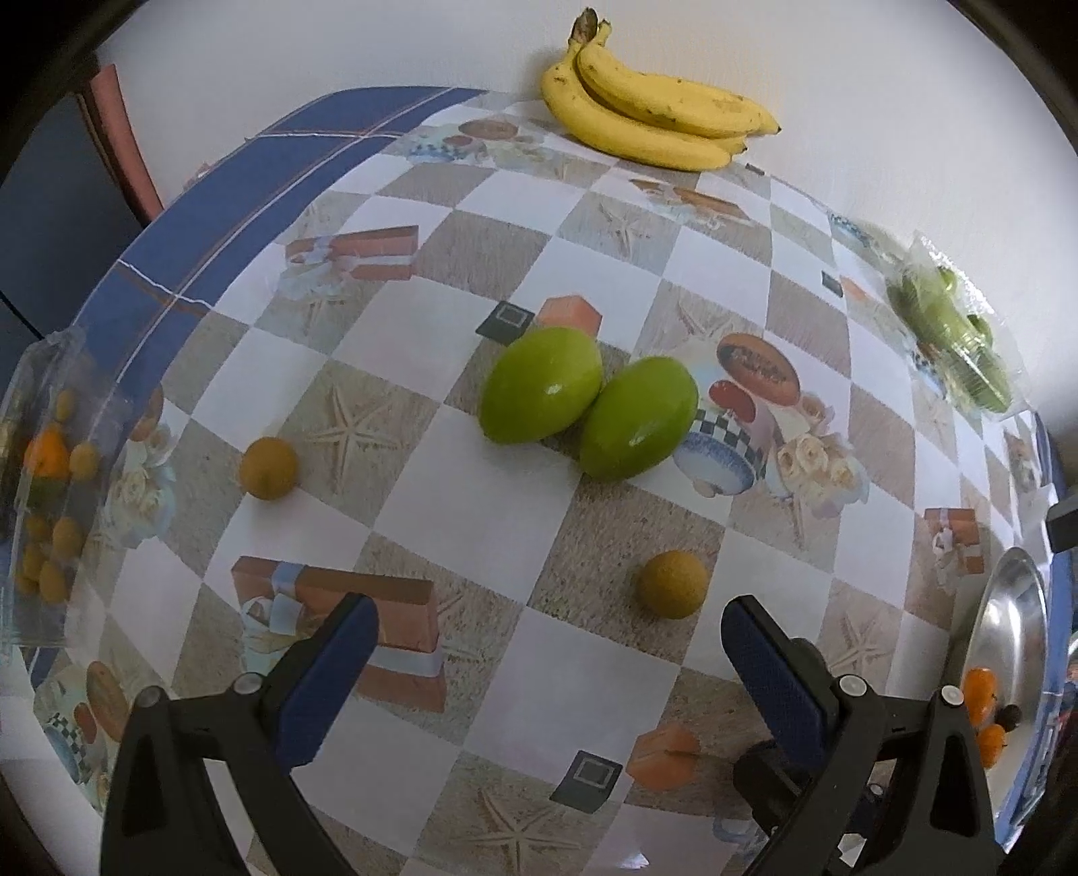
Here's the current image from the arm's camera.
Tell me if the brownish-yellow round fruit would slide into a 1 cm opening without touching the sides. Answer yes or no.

No

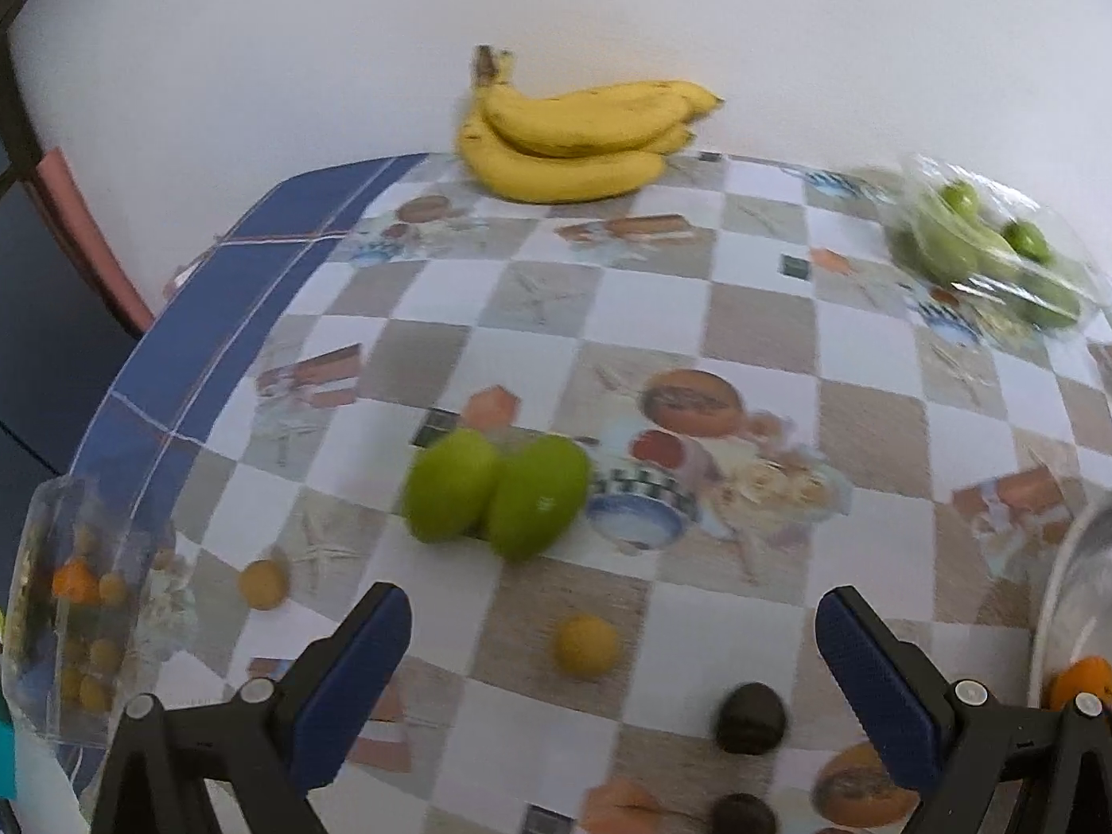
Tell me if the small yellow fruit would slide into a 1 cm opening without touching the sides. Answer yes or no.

No

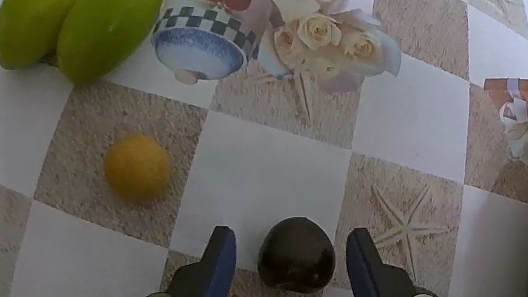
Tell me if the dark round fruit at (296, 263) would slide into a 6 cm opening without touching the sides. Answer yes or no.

Yes

